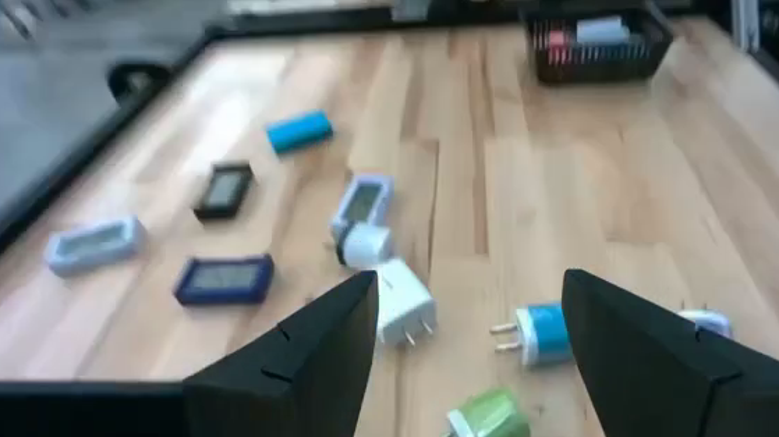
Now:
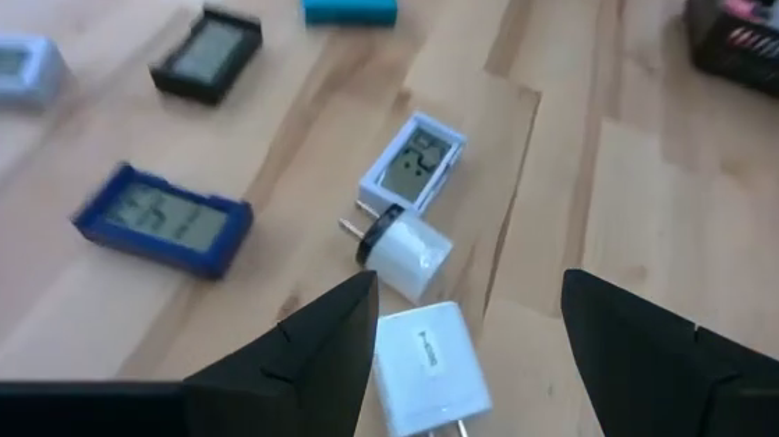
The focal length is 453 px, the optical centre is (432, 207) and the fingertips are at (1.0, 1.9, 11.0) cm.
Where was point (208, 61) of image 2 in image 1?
[224, 194]
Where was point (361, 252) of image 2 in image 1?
[340, 256]
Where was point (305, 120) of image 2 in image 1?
[290, 208]
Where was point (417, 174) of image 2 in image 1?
[365, 208]
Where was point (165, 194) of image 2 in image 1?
[218, 267]
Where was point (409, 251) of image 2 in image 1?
[364, 240]
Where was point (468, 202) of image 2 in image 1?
[405, 214]
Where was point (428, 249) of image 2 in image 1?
[375, 235]
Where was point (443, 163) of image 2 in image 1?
[380, 196]
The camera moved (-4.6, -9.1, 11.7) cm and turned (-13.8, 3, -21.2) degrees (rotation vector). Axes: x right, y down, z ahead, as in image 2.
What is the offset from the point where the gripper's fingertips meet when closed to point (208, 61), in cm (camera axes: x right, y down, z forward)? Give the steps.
Same point in image 1: (224, 194)
Lens distortion: small
With the camera's turn undone = (224, 194) rotated by (13.8, -3, 21.2) degrees = (223, -5)
Disparity in y = -5 − 61 = -66 px
Pixels from centre = -5 − 207 = -212 px
Depth = (focal length × move down − pixels from centre × move ahead) ÷ disparity = (453 × (-9.1) − (-212) × 11.7) ÷ (-66) = (-4122.3 − (-2480.4)) ÷ (-66) = -1641.9 ÷ (-66) = 24.9 cm
Right of the camera = (x − centre x) × depth ÷ focal length = (208 − 432) × 24.9 ÷ 453 = -12.3 cm
Down from the camera = (y − centre y) × depth ÷ focal length = (61 − 207) × 24.9 ÷ 453 = -8.0 cm
Offset = (right, down, depth) − fingertips = (-12.3, -8.0, 24.9) − (1.0, 1.9, 11.0) = (-13.3, -9.9, 13.9) cm
Would closing now pinch that exact spot? no
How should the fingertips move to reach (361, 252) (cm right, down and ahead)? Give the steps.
Same point in image 1: (340, 256)
Lens distortion: small
With the camera's turn undone = (340, 256) rotated by (13.8, -3, 21.2) degrees = (323, 107)
Disparity in y = 107 − 252 = -145 px
Pixels from centre = 107 − 207 = -100 px
Depth = (focal length × move down − pixels from centre × move ahead) ÷ disparity = (453 × (-9.1) − (-100) × 11.7) ÷ (-145) = (-4122.3 − (-1170)) ÷ (-145) = -2952.3 ÷ (-145) = 20.4 cm
Right of the camera = (x − centre x) × depth ÷ focal length = (361 − 432) × 20.4 ÷ 453 = -3.2 cm
Down from the camera = (y − centre y) × depth ÷ focal length = (252 − 207) × 20.4 ÷ 453 = 2.0 cm
Offset = (right, down, depth) − fingertips = (-3.2, 2.0, 20.4) − (1.0, 1.9, 11.0) = (-4.2, 0.1, 9.4) cm
Would closing now pinch that exact spot? no
